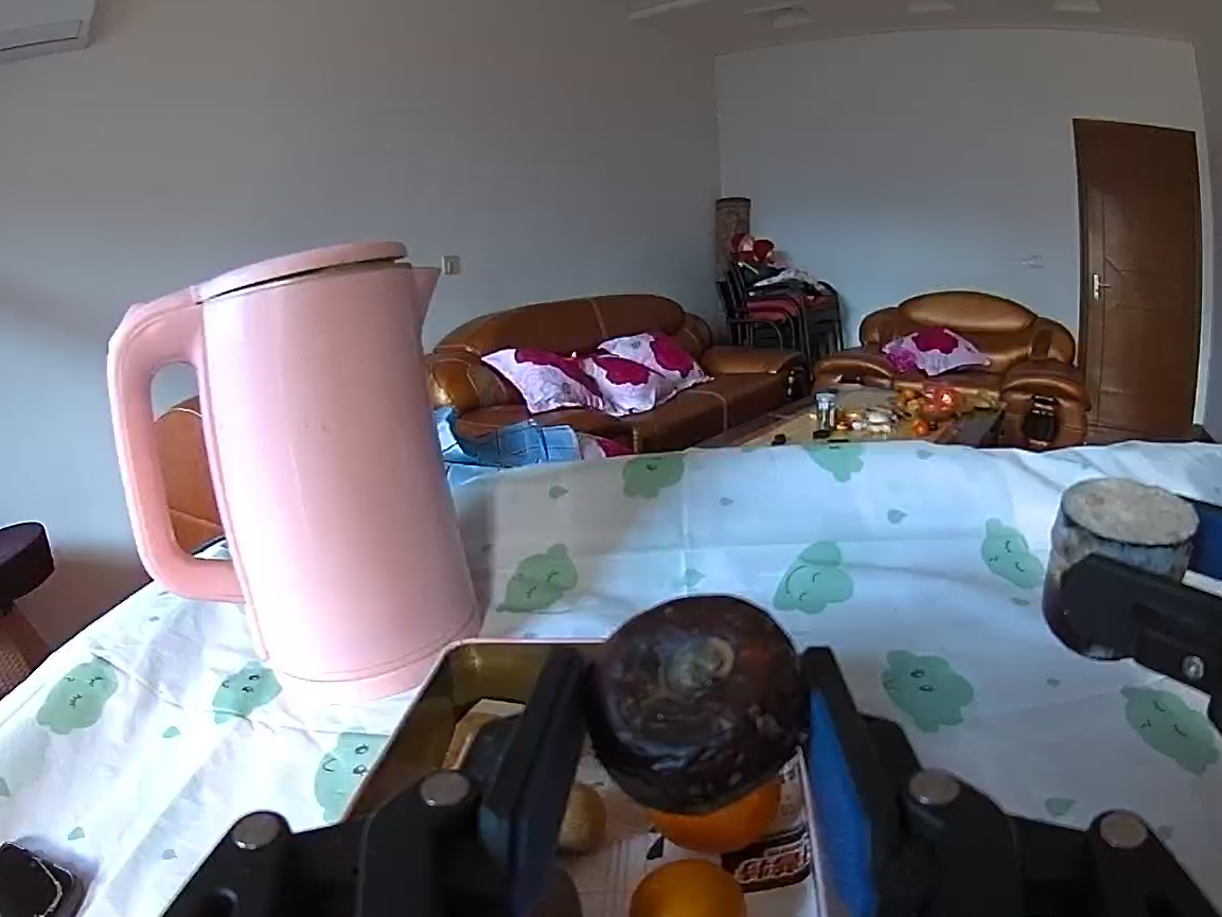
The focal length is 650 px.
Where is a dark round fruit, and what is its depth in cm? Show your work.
Position in the image: (698, 702)
Edges: (596, 752), (795, 653)
Size in pixels = sqrt((795 - 596)^2 + (752 - 653)^2) = 222 px
True size ≈ 3.7 cm
Distance from the camera = focal length * true size / size in pixels = 650 * 3.7 / 222 = 10.8 cm
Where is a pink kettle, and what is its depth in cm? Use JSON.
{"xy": [346, 568], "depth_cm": 29.0}
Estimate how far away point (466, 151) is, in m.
2.63
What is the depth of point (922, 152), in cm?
370.8
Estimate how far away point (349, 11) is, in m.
1.89
